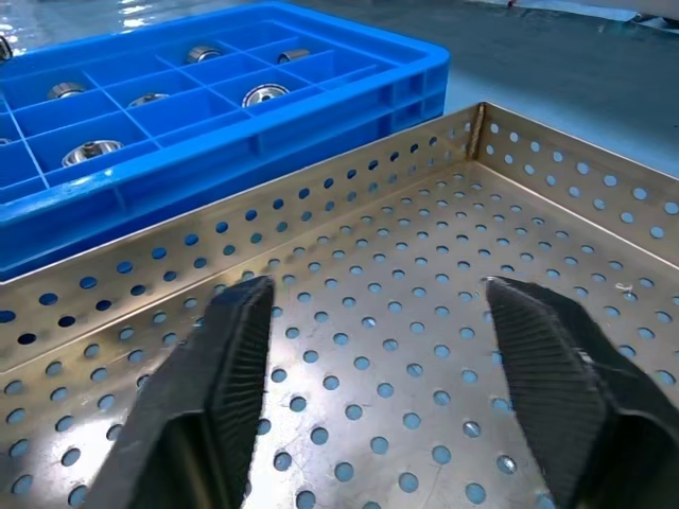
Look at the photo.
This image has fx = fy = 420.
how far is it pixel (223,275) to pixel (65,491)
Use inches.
4 in
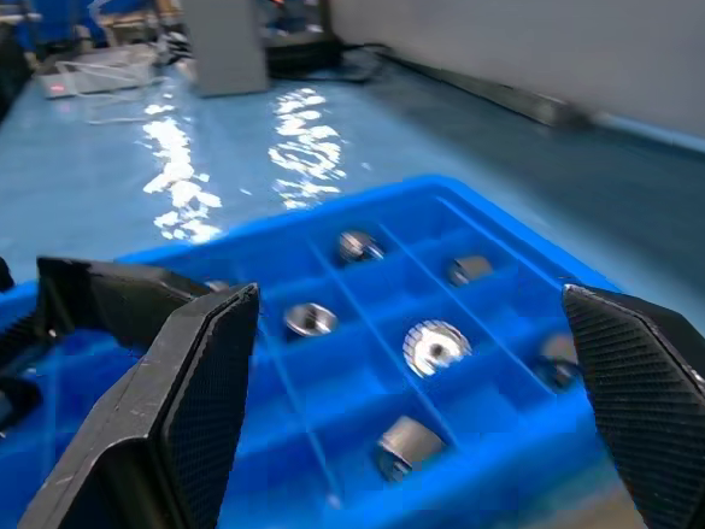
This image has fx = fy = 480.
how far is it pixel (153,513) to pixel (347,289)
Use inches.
9 in
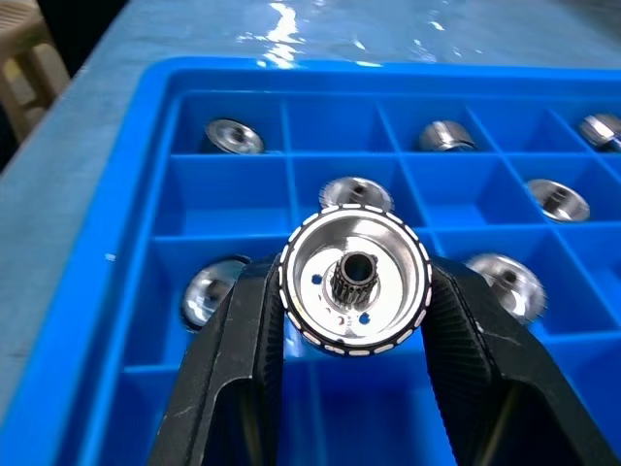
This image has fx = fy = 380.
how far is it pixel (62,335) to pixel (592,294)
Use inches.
7 in
